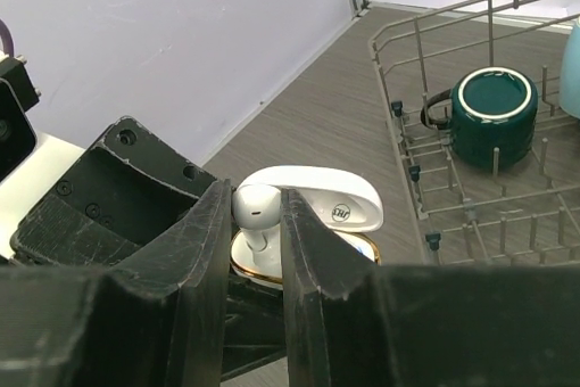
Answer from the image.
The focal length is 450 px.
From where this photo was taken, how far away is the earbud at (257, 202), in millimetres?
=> Approx. 148 millimetres
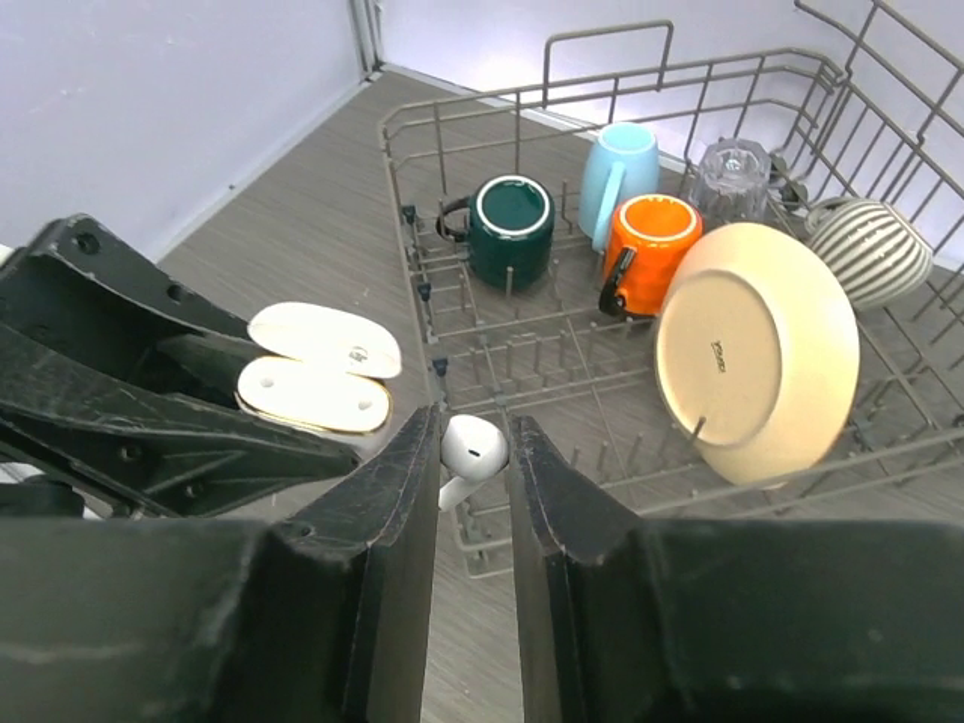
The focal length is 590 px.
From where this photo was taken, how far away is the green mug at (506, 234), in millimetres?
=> Approx. 542 millimetres
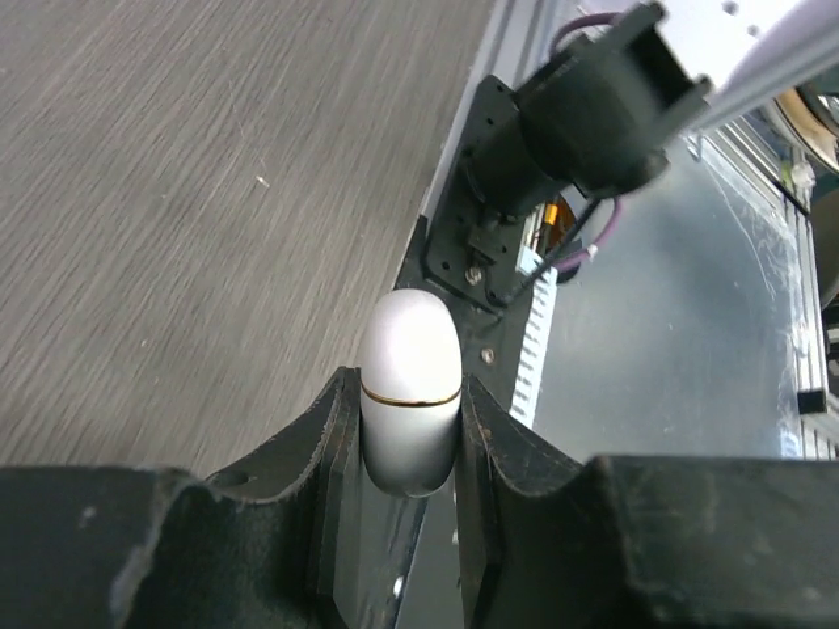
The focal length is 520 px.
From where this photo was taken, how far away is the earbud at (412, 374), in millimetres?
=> Approx. 109 millimetres
